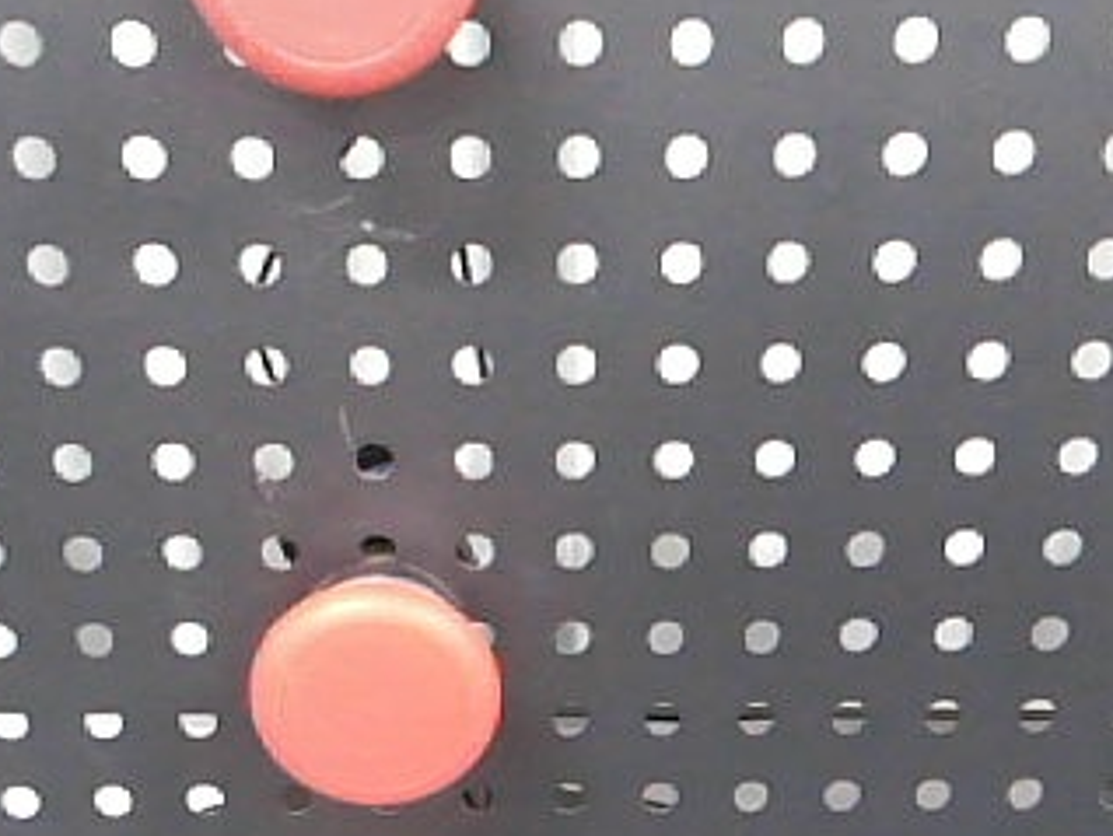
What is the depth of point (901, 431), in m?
0.269
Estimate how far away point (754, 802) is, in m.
0.300
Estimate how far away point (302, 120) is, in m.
0.249
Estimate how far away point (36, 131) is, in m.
0.249
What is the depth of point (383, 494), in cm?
27.5
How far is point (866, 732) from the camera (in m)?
0.294
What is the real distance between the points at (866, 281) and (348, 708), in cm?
10.2
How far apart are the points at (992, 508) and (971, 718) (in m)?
0.039
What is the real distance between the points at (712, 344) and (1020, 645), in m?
0.075
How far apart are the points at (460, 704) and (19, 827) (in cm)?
8.9
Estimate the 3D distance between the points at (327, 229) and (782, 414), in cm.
7.5
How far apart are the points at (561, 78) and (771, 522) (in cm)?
7.6
